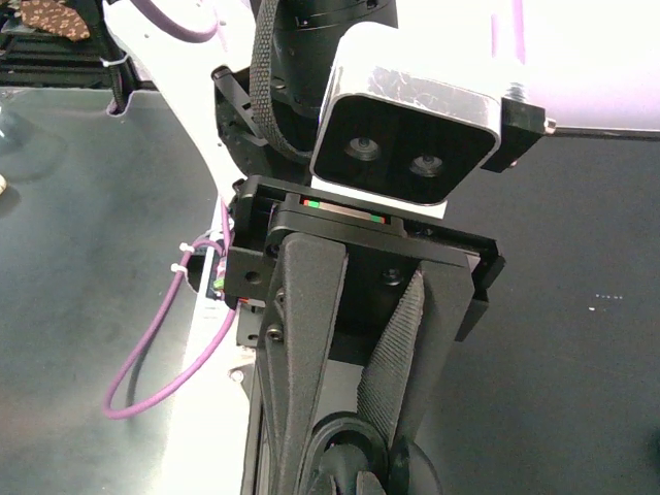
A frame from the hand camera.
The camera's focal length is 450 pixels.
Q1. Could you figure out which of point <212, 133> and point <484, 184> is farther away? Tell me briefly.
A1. Point <484, 184> is further.

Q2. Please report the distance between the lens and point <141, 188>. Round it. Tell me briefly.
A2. It's 57cm away.

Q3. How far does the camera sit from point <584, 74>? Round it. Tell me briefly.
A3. 63cm or so.

